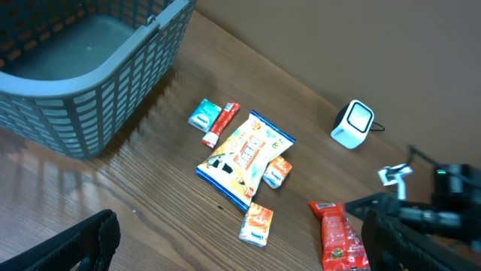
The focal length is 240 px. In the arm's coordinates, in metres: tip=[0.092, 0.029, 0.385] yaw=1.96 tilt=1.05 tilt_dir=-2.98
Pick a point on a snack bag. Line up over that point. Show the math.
Snack bag: pixel (233, 168)
Going straight down, the gripper lands at: (153, 268)
Offset right in the picture ~ 0.132 m
Offset up in the picture ~ 0.196 m
Picture right, in the arm's axes = (cos(yaw), sin(yaw)) = (cos(1.96), sin(1.96)) = (-0.379, 0.925)
Picture up, in the arm's axes = (-sin(yaw), cos(yaw)) = (-0.925, -0.379)
Move = offset right * picture right + offset up * picture up = 0.132 * (-0.379, 0.925) + 0.196 * (-0.925, -0.379) = (-0.231, 0.048) m
Goal = tip + move = (0.092, 0.029) + (-0.231, 0.048) = (-0.139, 0.077) m
Distance to move = sqrt((-0.231)**2 + 0.048**2) = 0.236 m
Lined up before moving (within 0.02 m)? 0.236 >= 0.02, so no
